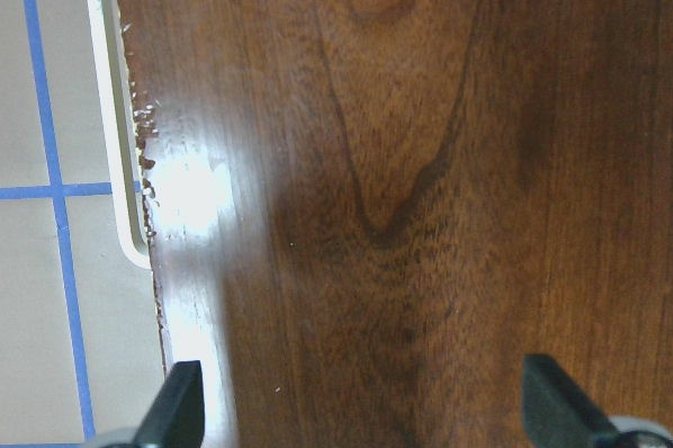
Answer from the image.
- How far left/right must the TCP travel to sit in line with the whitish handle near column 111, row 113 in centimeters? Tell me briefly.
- Just about 13.5 cm left.
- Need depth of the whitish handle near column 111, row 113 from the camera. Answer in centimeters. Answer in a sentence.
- I'd say 30.9 cm.
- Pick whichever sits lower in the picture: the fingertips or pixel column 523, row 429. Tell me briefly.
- In the picture, pixel column 523, row 429 appears lower than the fingertips.
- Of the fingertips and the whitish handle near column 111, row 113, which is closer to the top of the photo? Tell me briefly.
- The whitish handle near column 111, row 113 is closer to the top edge than the fingertips.
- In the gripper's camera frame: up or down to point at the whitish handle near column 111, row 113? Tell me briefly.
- Up from the camera's view.
